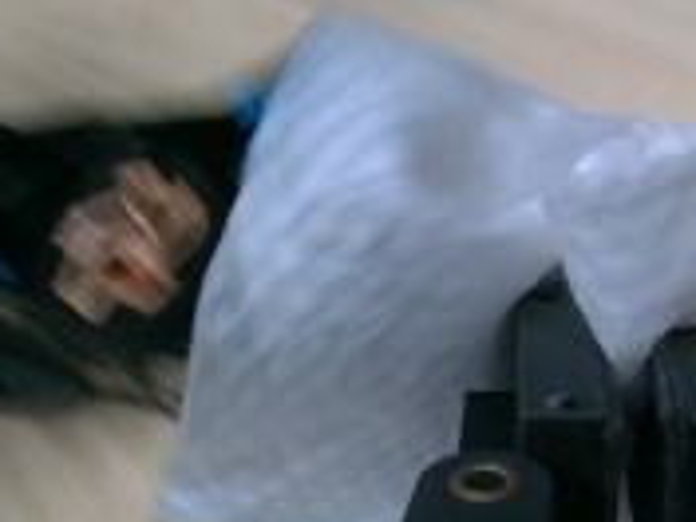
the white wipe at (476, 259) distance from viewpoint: 9.6 centimeters
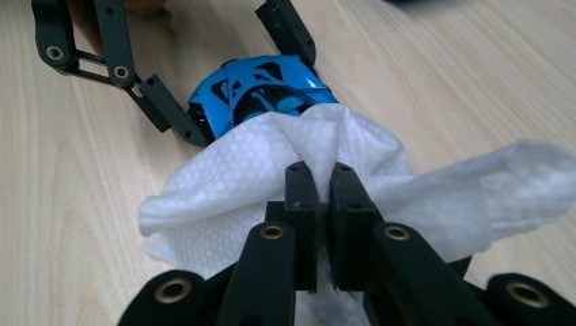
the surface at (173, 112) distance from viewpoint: 13.2 centimeters
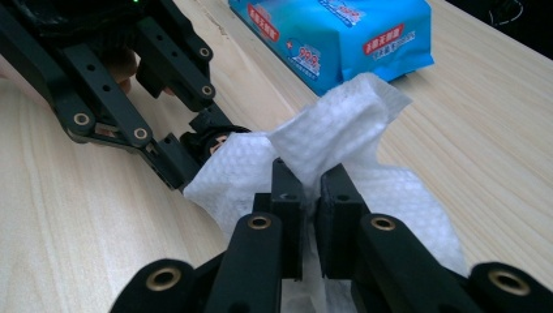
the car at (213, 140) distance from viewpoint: 14.2 centimeters
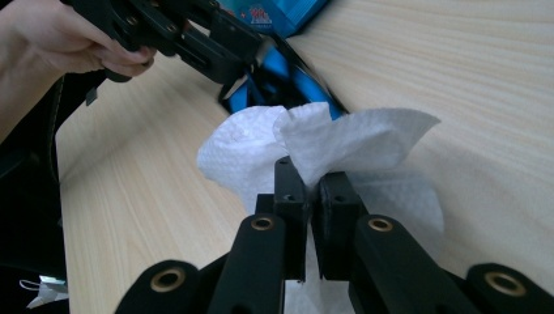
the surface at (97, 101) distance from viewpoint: 45.1 centimeters
